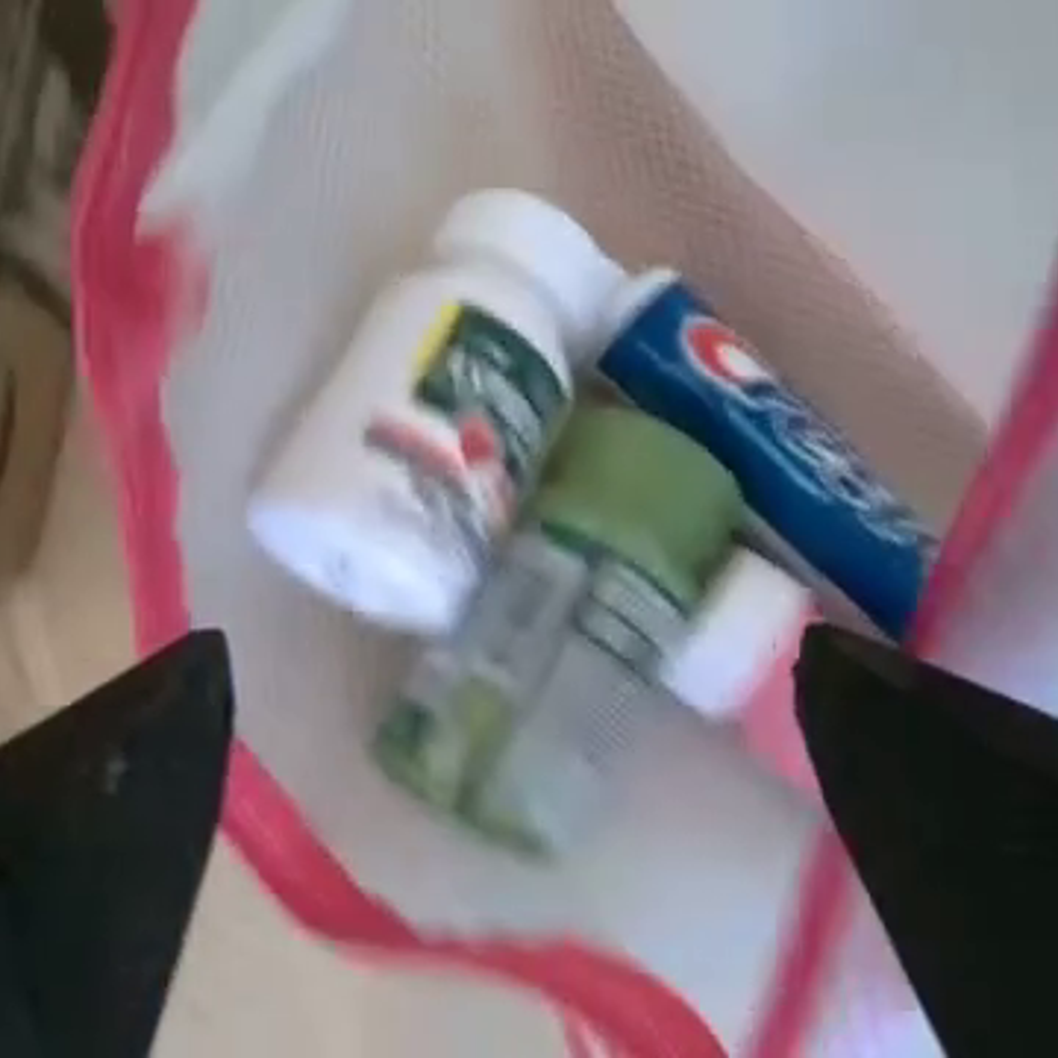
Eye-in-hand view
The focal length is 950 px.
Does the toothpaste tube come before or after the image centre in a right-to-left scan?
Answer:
before
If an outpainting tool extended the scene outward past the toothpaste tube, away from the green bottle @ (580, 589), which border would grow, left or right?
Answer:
right
